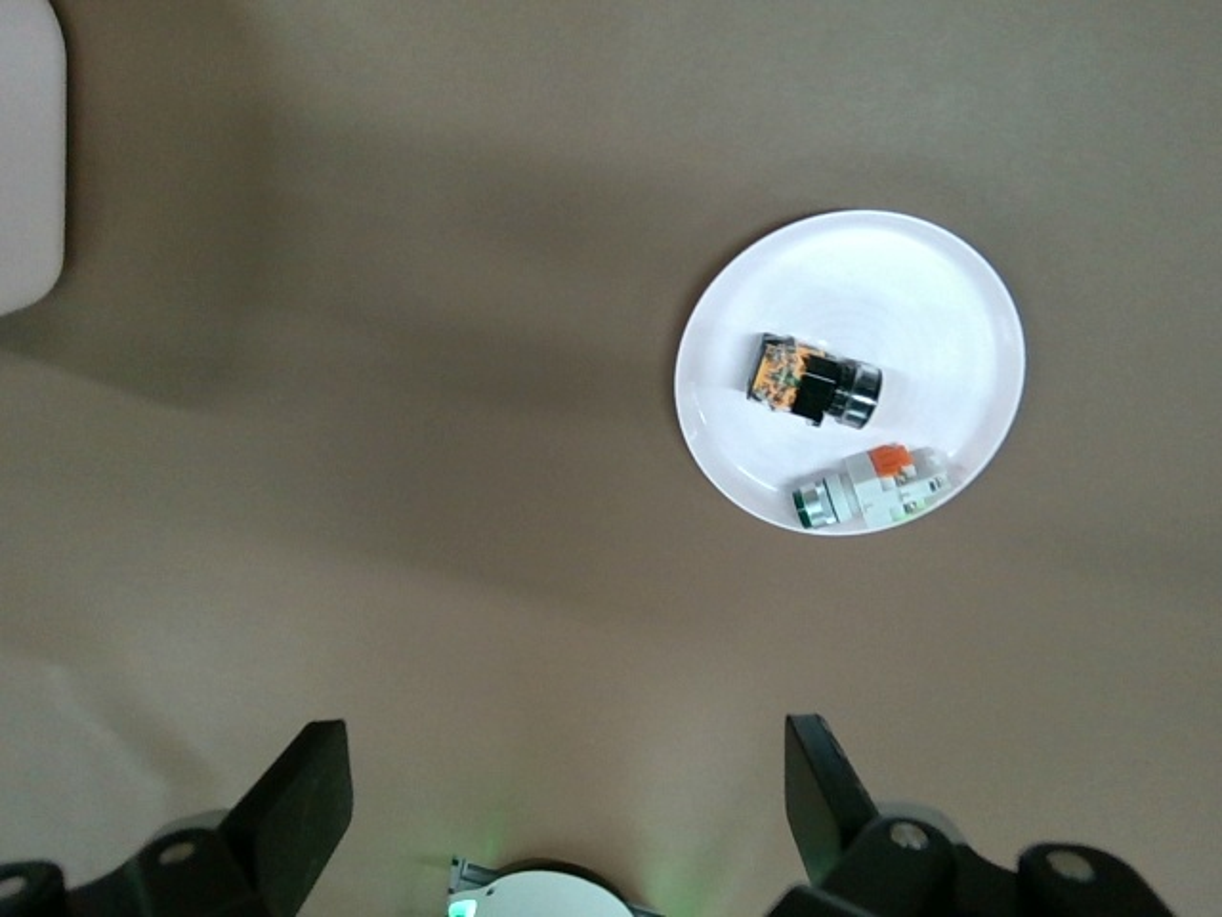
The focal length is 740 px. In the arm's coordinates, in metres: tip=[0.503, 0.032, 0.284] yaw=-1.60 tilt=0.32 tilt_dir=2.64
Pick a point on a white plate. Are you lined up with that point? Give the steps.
White plate: at (881, 287)
Where the gripper would land: (666, 368)
Error right in the picture ≈ 0.114 m
Error up in the picture ≈ 0.048 m
Picture right, in the arm's axes = (cos(yaw), sin(yaw)) = (cos(-1.60), sin(-1.60)) = (-0.029, -1.000)
Picture up, in the arm's axes = (-sin(yaw), cos(yaw)) = (1.000, -0.029)
Move = error right × picture right + error up × picture up = 0.114 × (-0.029, -1.000) + 0.048 × (1.000, -0.029) = (0.045, -0.115) m
Target = tip + move = (0.503, 0.032) + (0.045, -0.115) = (0.548, -0.083) m
Distance to move = √(0.045² + (-0.115)²) = 0.123 m
Lined up (within 0.02 m)? 0.123 ≥ 0.02, so no
